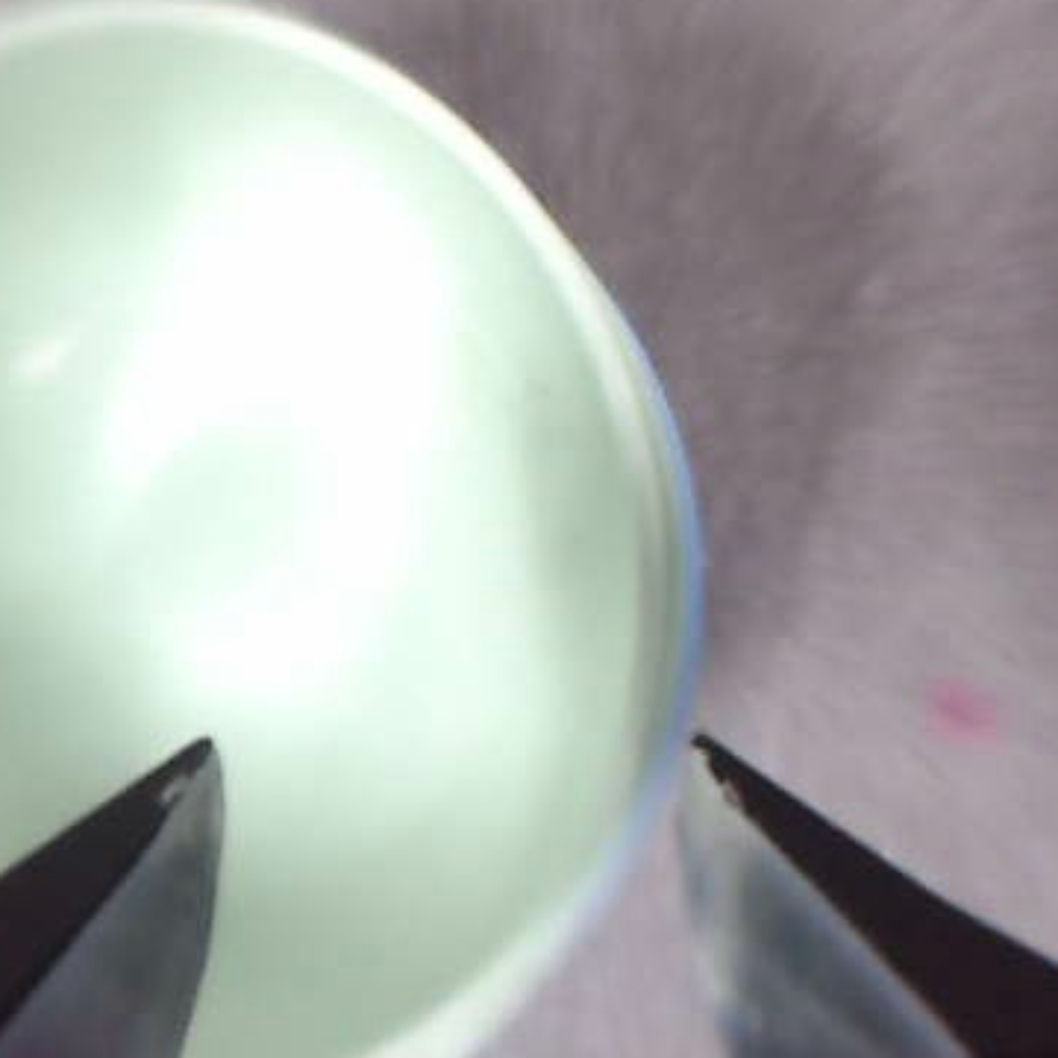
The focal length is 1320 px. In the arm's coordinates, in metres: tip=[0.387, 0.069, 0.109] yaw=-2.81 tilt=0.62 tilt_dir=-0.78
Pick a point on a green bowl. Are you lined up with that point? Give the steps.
Green bowl: at (133, 389)
Where the gripper would land if lowered vertically: (541, 766)
Gap right in the picture ≈ -0.075 m
Gap up in the picture ≈ 0.061 m
Picture right, in the arm's axes = (cos(yaw), sin(yaw)) = (cos(-2.81), sin(-2.81)) = (-0.946, -0.326)
Picture up, in the arm's axes = (-sin(yaw), cos(yaw)) = (0.326, -0.946)
Move = gap right · picture right + gap up · picture up = -0.075 · (-0.946, -0.326) + 0.061 · (0.326, -0.946) = (0.091, -0.033) m
Target = tip + move = (0.387, 0.069) + (0.091, -0.033) = (0.478, 0.036) m
Length of the move = √(0.091² + (-0.033)²) = 0.097 m
Lined up (within 0.02 m)? 0.097 ≥ 0.02, so no
